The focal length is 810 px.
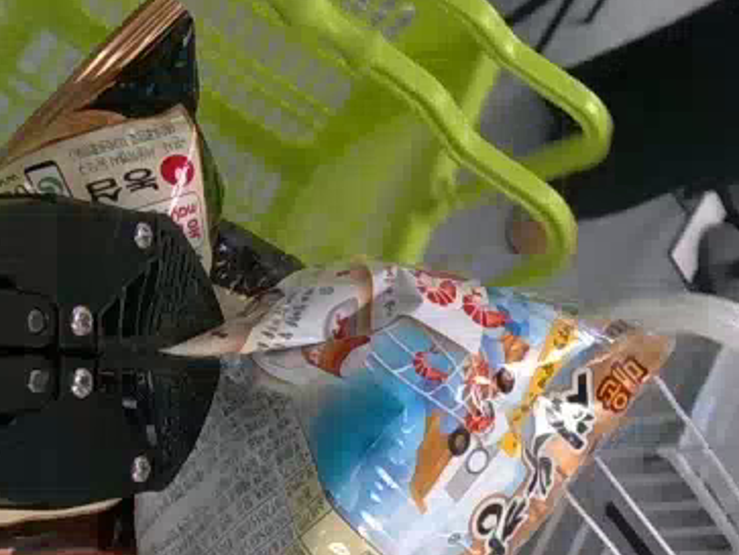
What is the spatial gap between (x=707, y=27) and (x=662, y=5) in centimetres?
98.6

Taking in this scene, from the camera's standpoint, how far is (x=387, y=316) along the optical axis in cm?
17.9

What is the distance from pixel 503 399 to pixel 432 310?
2.6 centimetres

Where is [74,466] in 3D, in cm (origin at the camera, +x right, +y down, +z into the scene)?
(-4.7, 3.1, 13.4)

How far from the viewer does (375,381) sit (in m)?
0.17

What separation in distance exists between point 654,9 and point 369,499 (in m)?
2.59

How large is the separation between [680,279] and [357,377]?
2.23m

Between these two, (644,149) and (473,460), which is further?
(644,149)

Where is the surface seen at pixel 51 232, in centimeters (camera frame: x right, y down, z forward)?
(-4.8, -0.6, 13.2)

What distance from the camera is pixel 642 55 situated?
5.551 feet

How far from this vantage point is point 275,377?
176mm

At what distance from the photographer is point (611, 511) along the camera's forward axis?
1840mm

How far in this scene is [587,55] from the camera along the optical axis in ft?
7.07

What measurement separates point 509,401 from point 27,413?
96mm

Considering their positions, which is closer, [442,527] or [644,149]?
[442,527]

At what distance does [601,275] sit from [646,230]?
0.29 metres

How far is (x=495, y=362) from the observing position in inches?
7.02

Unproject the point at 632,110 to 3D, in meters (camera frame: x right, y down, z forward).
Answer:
(0.562, -0.359, 1.690)

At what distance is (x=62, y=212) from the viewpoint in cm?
13.6

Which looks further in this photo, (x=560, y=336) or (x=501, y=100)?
(x=501, y=100)

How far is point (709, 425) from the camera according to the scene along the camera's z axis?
194.7 centimetres
